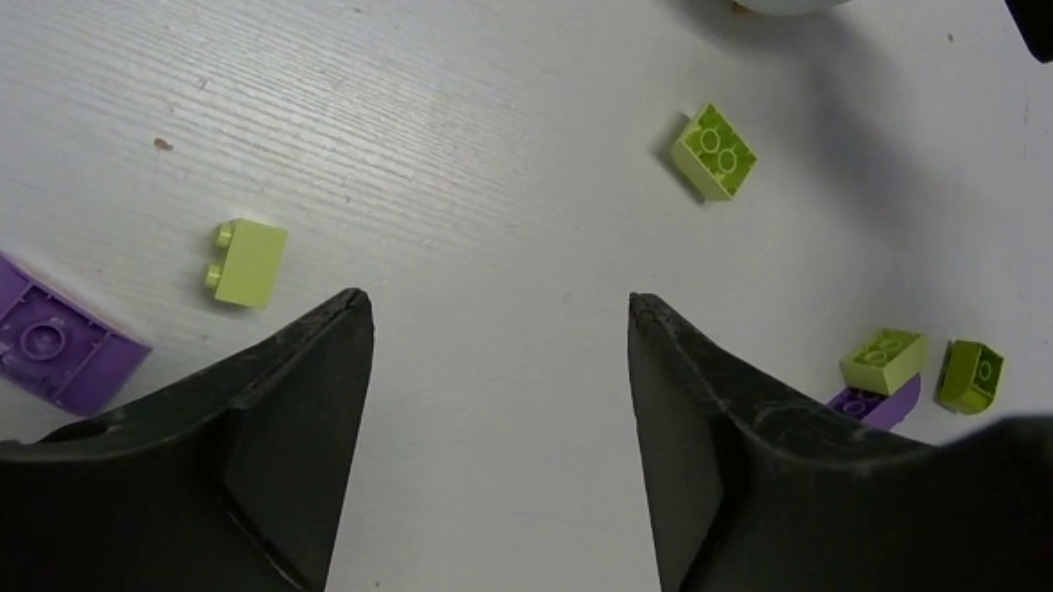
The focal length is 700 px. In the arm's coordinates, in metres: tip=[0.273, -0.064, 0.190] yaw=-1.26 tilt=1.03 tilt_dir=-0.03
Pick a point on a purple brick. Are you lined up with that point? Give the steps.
Purple brick: at (25, 329)
Spot straight below the gripper: (310, 285)
Gap right in the picture ≈ -0.100 m
Gap up in the picture ≈ -0.015 m
Picture right, in the arm's axes = (cos(yaw), sin(yaw)) = (cos(-1.26), sin(-1.26)) = (0.306, -0.952)
Picture up, in the arm's axes = (-sin(yaw), cos(yaw)) = (0.952, 0.306)
Move = gap right * picture right + gap up * picture up = -0.100 * (0.306, -0.952) + (-0.015) * (0.952, 0.306) = (-0.045, 0.091) m
New position = tip + move = (0.273, -0.064) + (-0.045, 0.091) = (0.228, 0.027) m
Length of the move = sqrt((-0.045)^2 + 0.091^2) = 0.102 m
Lined up (within 0.02 m)? 0.102 >= 0.02, so no
